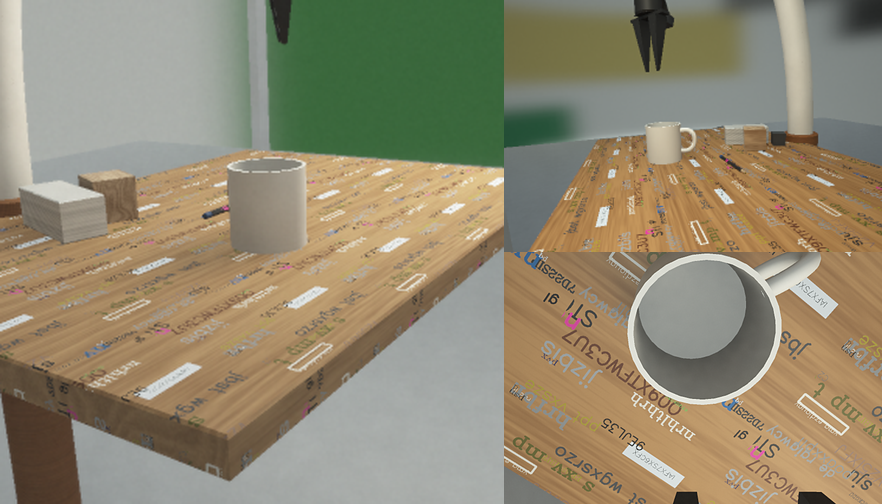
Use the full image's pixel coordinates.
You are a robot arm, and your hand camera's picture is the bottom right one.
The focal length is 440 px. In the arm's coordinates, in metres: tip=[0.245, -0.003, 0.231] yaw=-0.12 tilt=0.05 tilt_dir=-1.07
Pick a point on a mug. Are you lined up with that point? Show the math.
Mug: at (710, 321)
Where the gripper would land: (691, 334)
Error right in the picture ~ 0.013 m
Error up in the picture ~ 0.009 m
Picture right, in the arm's axes = (cos(yaw), sin(yaw)) = (cos(-0.12), sin(-0.12)) = (0.993, -0.120)
Picture up, in the arm's axes = (-sin(yaw), cos(yaw)) = (0.120, 0.993)
Move = error right * picture right + error up * picture up = 0.013 * (0.993, -0.120) + 0.009 * (0.120, 0.993) = (0.014, 0.007) m
Target = tip + move = (0.245, -0.003) + (0.014, 0.007) = (0.259, 0.004) m
Distance to move = sqrt(0.014**2 + 0.007**2) = 0.016 m
Lined up (within 0.02 m)? 0.016 < 0.02, so yes
